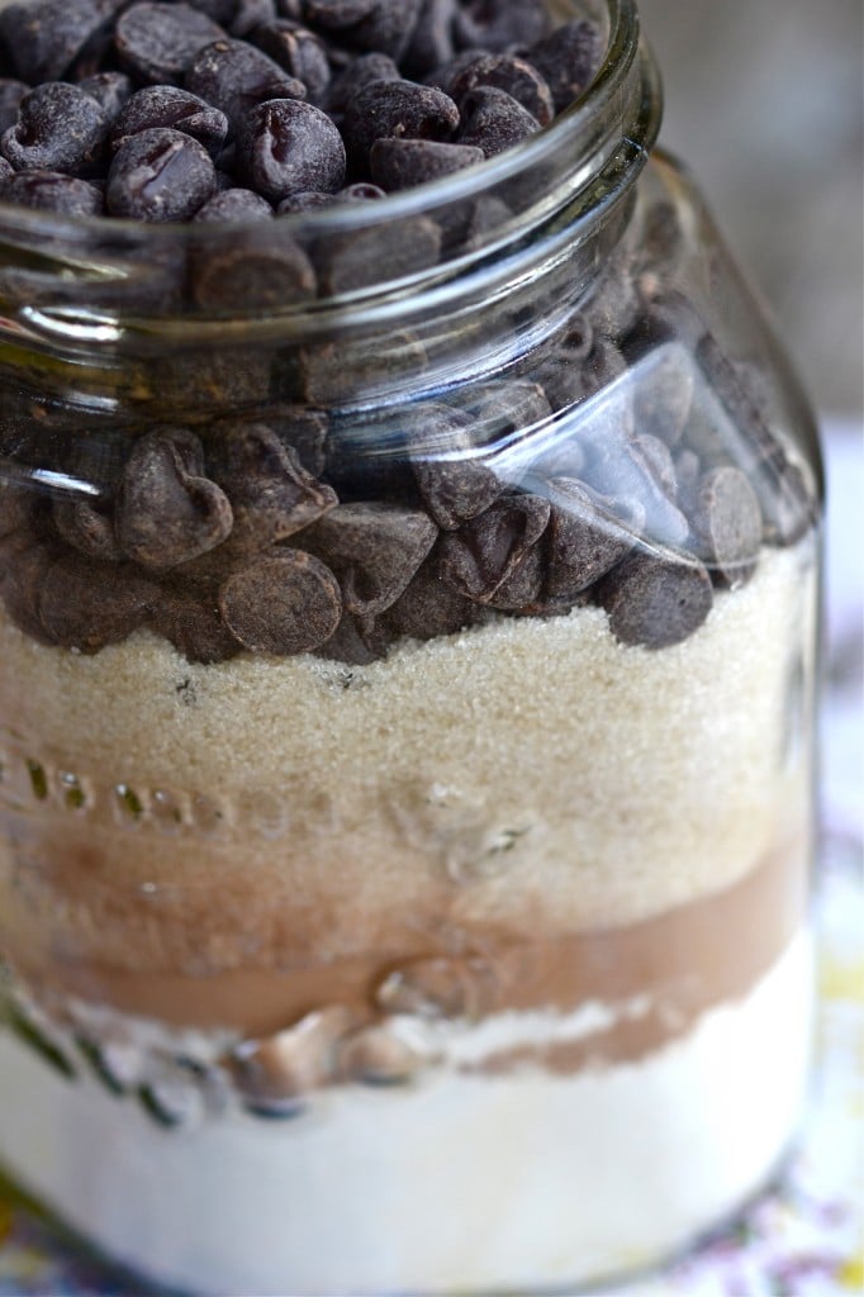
Query: Is the chocolate chip at x=169, y=500's width under 0.02m?
Result: Yes.
Query: The chocolate chip at x=169, y=500 — depth in m? Digits only.
Result: 0.196
